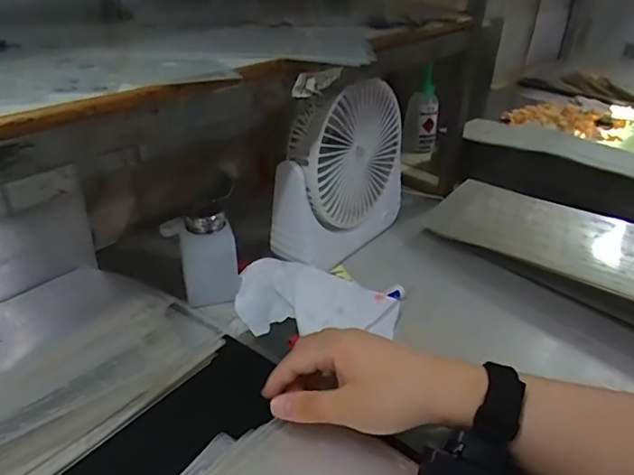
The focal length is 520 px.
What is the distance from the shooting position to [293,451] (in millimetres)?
376

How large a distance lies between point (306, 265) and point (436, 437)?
0.225m

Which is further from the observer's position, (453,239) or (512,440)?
(453,239)

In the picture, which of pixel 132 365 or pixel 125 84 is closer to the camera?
pixel 125 84

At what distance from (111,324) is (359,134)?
0.317 m

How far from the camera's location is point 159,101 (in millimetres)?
331

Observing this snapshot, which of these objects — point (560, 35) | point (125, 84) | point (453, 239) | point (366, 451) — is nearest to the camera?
point (125, 84)

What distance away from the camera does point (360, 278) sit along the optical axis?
605 millimetres

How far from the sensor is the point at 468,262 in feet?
2.063

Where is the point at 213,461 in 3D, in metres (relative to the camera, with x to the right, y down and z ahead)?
(-0.076, 0.164, 0.380)

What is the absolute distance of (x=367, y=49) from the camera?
437 millimetres

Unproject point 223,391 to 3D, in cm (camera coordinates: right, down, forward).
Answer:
(-10.6, 17.5, 58.9)

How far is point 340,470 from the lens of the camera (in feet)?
1.193

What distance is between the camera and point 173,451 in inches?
22.45

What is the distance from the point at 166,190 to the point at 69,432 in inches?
16.77

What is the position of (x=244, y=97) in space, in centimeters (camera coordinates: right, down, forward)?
(-5.5, -10.7, 39.4)

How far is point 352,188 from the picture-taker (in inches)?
23.17

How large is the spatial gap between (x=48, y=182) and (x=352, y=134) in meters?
0.302

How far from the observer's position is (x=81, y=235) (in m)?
0.518

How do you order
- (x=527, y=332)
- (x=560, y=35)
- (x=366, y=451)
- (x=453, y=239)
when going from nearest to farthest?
1. (x=366, y=451)
2. (x=527, y=332)
3. (x=453, y=239)
4. (x=560, y=35)

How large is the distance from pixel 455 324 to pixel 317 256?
168 mm

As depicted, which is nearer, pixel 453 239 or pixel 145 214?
pixel 453 239

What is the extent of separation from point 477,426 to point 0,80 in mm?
374
